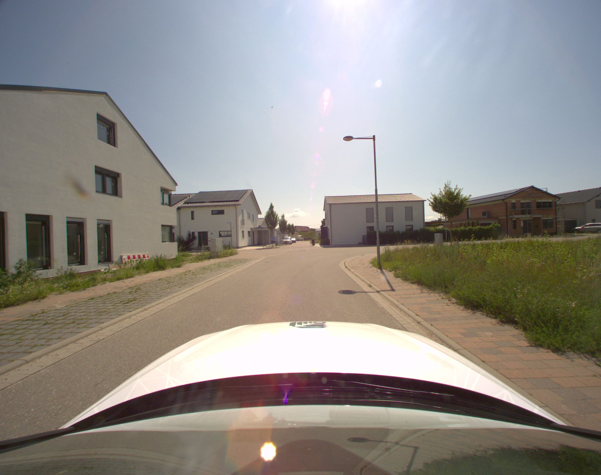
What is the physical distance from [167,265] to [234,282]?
17.2 ft

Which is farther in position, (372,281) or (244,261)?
(244,261)

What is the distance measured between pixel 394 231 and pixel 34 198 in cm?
3123

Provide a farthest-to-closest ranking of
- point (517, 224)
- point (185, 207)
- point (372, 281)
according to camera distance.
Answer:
point (517, 224) → point (185, 207) → point (372, 281)

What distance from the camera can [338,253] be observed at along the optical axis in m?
20.0

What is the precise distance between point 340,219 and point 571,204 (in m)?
41.7

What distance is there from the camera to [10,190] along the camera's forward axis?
329 inches

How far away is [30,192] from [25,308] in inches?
275

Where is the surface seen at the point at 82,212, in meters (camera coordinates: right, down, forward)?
(-10.78, -1.15, 10.91)

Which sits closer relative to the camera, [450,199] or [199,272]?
[199,272]

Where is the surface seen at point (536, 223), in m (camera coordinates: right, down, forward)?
(36.62, -2.01, 35.59)

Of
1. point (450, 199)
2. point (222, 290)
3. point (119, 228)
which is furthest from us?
point (450, 199)

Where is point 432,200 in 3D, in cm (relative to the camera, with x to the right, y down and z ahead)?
(1270, -351, 2240)

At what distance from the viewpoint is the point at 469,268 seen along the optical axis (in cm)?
619

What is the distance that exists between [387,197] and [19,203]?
35897mm

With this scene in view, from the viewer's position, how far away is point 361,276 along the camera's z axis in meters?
8.68

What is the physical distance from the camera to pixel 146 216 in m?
15.1

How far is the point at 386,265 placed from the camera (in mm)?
10355

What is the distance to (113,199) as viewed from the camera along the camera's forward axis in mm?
12633

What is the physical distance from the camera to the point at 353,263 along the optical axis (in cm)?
1256

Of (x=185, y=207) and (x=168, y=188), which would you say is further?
(x=185, y=207)

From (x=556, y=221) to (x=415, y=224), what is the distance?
24.8 meters

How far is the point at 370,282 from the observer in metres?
7.44
